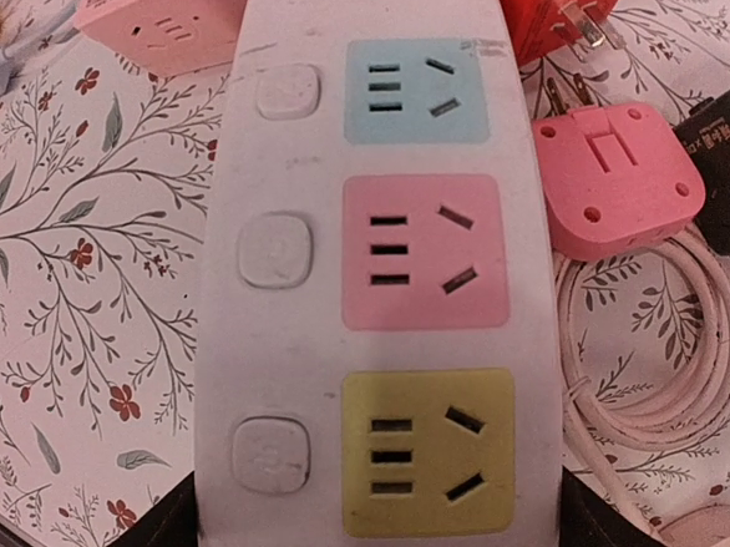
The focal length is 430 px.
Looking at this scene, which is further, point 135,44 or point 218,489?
point 135,44

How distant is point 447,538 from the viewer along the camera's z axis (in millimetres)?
71

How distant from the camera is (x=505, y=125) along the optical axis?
9.2 cm

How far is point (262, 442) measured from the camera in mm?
79

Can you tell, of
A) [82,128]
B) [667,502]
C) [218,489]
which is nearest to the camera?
[218,489]

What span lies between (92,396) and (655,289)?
256 millimetres

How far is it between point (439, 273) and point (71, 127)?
211mm

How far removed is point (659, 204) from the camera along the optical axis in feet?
0.387

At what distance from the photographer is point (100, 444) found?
0.169 m

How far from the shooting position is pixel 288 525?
0.241 feet

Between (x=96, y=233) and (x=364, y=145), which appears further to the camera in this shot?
(x=96, y=233)

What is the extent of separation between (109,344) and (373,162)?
0.506 feet

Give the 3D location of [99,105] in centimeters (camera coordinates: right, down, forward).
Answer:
(-13.8, -8.7, 17.9)

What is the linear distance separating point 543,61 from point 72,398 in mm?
270

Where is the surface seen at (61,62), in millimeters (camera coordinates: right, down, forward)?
(-180, -125, 186)

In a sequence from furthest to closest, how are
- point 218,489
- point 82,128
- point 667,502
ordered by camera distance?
1. point 82,128
2. point 667,502
3. point 218,489

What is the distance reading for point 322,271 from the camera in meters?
0.088

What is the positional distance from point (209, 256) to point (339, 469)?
0.054 metres

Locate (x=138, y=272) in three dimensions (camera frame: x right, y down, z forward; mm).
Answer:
(-100, -1, 170)

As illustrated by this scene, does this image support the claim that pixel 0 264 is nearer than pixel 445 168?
No

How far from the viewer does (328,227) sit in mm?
90

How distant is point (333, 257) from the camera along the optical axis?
0.088 metres

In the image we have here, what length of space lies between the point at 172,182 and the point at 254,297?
0.112m
